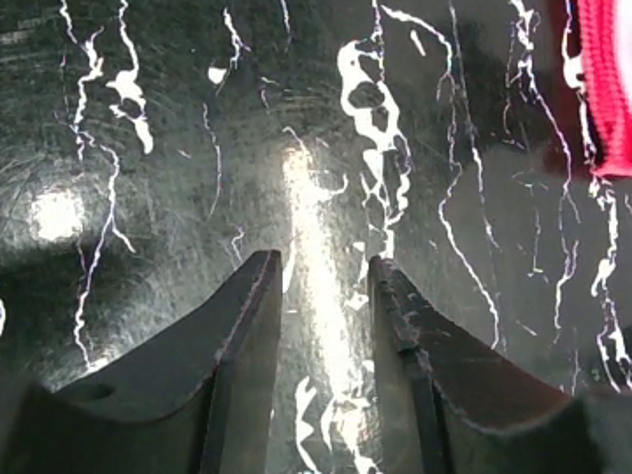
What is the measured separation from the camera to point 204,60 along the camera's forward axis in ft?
0.747

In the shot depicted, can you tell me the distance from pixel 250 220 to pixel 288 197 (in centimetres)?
1.7

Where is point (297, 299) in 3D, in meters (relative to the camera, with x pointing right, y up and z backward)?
(-0.006, -0.022, -0.248)

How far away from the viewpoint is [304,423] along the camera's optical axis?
251 mm

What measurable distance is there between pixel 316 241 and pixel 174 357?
0.165 metres

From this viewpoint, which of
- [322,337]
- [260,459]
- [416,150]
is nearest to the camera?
[260,459]

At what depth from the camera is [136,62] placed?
21.6 centimetres

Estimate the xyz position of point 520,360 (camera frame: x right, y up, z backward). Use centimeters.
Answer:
(9.2, -5.5, -30.9)

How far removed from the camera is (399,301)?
11.3 cm

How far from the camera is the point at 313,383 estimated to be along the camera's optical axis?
253 mm

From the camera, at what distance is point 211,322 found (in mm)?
102

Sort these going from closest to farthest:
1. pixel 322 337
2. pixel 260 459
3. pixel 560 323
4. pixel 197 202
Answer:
1. pixel 260 459
2. pixel 197 202
3. pixel 322 337
4. pixel 560 323

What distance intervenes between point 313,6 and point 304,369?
133mm

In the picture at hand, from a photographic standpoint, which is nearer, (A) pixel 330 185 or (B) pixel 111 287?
(B) pixel 111 287

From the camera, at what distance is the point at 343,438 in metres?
0.260

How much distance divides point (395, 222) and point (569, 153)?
11.1 centimetres

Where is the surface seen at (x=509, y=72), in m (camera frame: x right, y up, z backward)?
(0.088, 0.074, -0.303)

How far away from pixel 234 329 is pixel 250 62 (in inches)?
6.13

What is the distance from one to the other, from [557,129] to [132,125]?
0.202 m

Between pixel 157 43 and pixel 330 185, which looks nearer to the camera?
pixel 157 43

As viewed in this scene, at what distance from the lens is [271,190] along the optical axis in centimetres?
24.2

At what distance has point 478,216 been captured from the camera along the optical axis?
11.57 inches

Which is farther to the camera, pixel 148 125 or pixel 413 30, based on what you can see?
pixel 413 30
